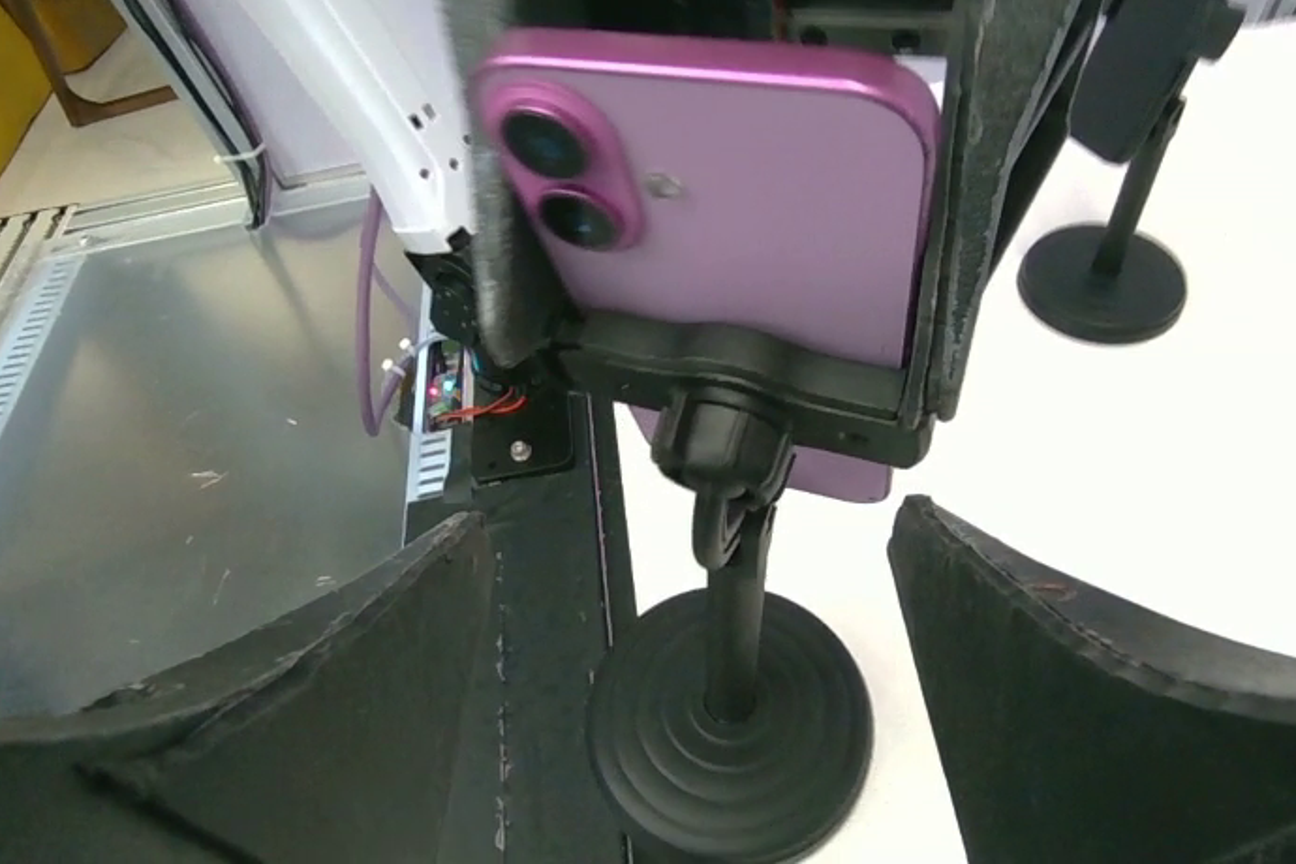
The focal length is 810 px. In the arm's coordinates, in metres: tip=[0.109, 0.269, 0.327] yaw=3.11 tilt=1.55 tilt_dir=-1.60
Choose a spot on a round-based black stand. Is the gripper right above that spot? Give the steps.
Round-based black stand: at (733, 793)
Going straight down, the gripper lands at: (757, 835)
Gap right in the picture ≈ -0.010 m
Gap up in the picture ≈ 0.018 m
Picture right, in the arm's axes = (cos(yaw), sin(yaw)) = (cos(3.11), sin(3.11)) = (-1.000, 0.032)
Picture up, in the arm's axes = (-sin(yaw), cos(yaw)) = (-0.032, -1.000)
Move = gap right × picture right + gap up × picture up = -0.010 × (-1.000, 0.032) + 0.018 × (-0.032, -1.000) = (0.009, -0.018) m
Goal = tip + move = (0.109, 0.269) + (0.009, -0.018) = (0.118, 0.251) m
Length of the move = √(0.009² + (-0.018)²) = 0.02012 m
Lined up (within 0.02 m)? 0.02012 ≥ 0.02, so no
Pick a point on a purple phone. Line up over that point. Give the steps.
Purple phone: at (722, 160)
Going straight down, the gripper lands at: (757, 835)
Gap right in the picture ≈ 0.011 m (measured in the arm's xy plane; from this camera angle, the point appears left of the landing spot)
Gap up in the picture ≈ 0.022 m
Picture right, in the arm's axes = (cos(yaw), sin(yaw)) = (cos(3.11), sin(3.11)) = (-1.000, 0.032)
Picture up, in the arm's axes = (-sin(yaw), cos(yaw)) = (-0.032, -1.000)
Move = gap right × picture right + gap up × picture up = 0.011 × (-1.000, 0.032) + 0.022 × (-0.032, -1.000) = (-0.012, -0.022) m
Goal = tip + move = (0.109, 0.269) + (-0.012, -0.022) = (0.097, 0.247) m
Length of the move = √((-0.012)² + (-0.022)²) = 0.025 m
Lined up before the move (within 0.02 m)? 0.025 ≥ 0.02, so no
